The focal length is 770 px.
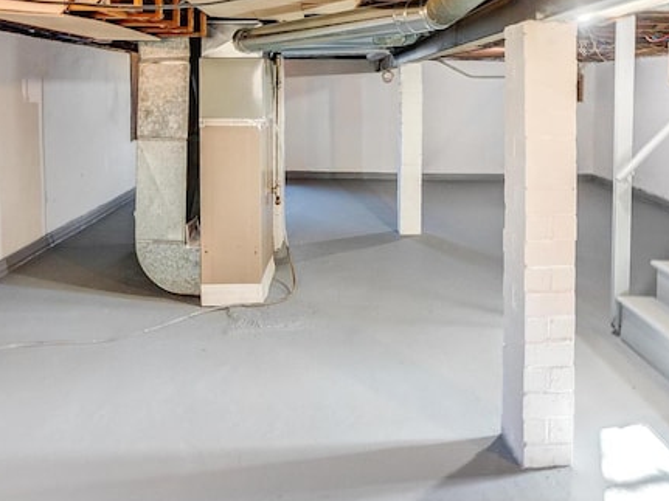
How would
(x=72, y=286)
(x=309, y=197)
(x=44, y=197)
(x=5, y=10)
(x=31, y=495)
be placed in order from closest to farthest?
(x=31, y=495) → (x=5, y=10) → (x=72, y=286) → (x=44, y=197) → (x=309, y=197)

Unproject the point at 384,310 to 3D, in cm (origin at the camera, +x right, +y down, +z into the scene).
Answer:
(31, 37, 471)

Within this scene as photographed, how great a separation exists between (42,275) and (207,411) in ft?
9.61

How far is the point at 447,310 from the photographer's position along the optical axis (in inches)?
184

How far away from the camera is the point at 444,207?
8.68 m

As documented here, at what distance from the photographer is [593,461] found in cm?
271

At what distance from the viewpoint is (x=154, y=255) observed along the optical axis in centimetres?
502

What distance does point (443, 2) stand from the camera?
102 inches

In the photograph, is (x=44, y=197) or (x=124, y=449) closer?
(x=124, y=449)

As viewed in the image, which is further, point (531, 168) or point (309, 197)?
point (309, 197)

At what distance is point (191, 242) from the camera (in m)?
4.99

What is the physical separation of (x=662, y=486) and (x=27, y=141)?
512 centimetres

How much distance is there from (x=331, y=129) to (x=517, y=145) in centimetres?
876

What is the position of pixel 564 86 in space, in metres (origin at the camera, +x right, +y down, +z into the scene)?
(0.77, -0.55, 2.53)

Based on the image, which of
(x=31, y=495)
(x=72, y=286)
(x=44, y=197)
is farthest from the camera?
(x=44, y=197)

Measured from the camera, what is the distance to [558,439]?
2680mm

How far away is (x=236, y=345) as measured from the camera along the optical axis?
4084 millimetres

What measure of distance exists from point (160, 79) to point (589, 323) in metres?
3.01

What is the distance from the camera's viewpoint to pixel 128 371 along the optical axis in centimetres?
370

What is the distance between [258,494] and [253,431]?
490mm

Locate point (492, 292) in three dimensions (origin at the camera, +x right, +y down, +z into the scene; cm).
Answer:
(106, 28, 509)

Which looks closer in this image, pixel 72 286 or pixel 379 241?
pixel 72 286

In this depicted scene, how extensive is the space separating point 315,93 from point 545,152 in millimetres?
8940
